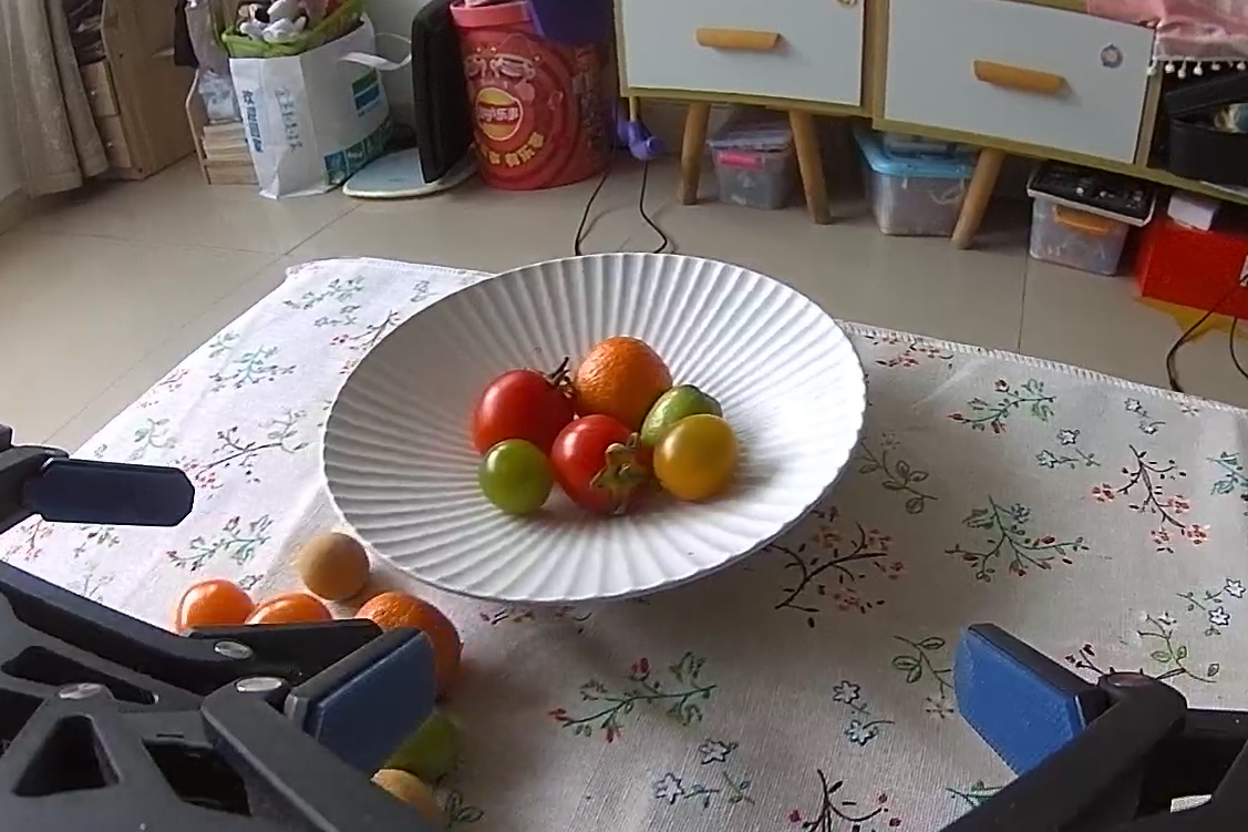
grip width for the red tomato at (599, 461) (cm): 4
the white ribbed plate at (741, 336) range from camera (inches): 14
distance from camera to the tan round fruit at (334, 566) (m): 0.27
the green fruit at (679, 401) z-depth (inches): 12
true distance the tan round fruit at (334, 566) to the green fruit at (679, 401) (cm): 14
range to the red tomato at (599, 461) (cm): 28
